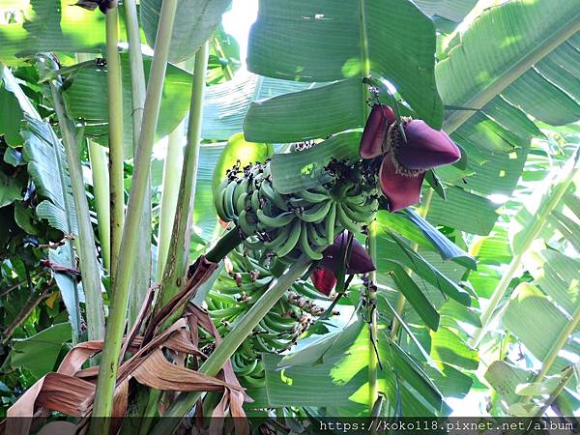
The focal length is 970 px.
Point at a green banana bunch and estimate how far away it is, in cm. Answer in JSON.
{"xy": [296, 209], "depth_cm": 291.3}
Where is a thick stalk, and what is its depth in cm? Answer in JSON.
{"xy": [114, 134], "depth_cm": 291.7}
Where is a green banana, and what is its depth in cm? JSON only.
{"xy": [331, 223], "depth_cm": 288.6}
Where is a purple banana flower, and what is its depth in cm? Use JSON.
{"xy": [404, 154], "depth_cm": 274.6}
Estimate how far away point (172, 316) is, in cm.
286.1
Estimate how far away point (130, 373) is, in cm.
271.4
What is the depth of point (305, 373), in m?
3.256
